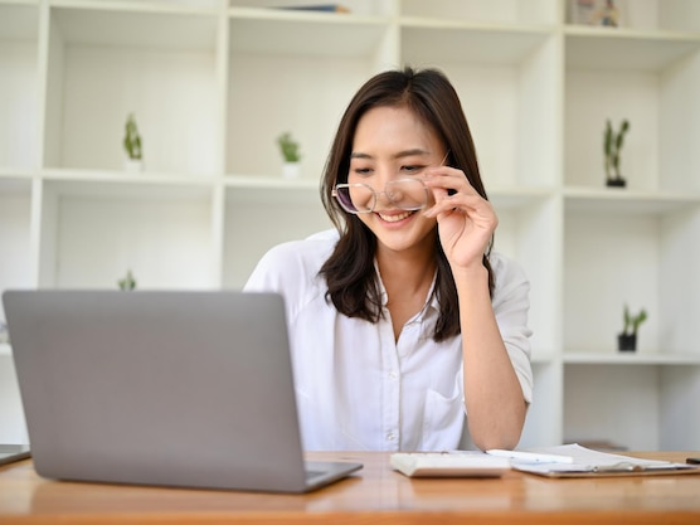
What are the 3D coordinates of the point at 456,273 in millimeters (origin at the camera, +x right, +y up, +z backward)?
(194, -21, -1684)

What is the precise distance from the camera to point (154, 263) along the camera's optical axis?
10.4 ft

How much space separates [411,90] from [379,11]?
48.1 inches

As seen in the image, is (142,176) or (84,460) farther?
(142,176)

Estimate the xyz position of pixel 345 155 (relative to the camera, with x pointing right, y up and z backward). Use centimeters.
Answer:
(-1, 23, -196)

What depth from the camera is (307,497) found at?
934 millimetres

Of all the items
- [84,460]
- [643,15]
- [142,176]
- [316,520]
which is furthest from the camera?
[643,15]

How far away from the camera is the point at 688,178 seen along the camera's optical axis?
320 centimetres

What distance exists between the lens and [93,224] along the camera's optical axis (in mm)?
3162

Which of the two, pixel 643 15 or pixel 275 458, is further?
pixel 643 15

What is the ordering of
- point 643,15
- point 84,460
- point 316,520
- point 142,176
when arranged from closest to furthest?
point 316,520, point 84,460, point 142,176, point 643,15

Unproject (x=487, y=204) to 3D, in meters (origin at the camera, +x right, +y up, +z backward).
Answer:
(0.25, 0.11, -1.70)

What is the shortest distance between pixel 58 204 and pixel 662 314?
2.17 meters

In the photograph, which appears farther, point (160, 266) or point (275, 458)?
point (160, 266)

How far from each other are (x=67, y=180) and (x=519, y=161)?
156cm

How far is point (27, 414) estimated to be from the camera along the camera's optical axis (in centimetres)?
104

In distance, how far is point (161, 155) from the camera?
3.19 m

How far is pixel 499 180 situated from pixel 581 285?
0.49m

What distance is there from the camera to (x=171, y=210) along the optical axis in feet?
10.5

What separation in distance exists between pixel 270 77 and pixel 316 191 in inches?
23.6

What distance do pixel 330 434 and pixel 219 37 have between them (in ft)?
5.04

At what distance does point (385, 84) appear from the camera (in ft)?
6.33

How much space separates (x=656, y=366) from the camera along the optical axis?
3381 mm
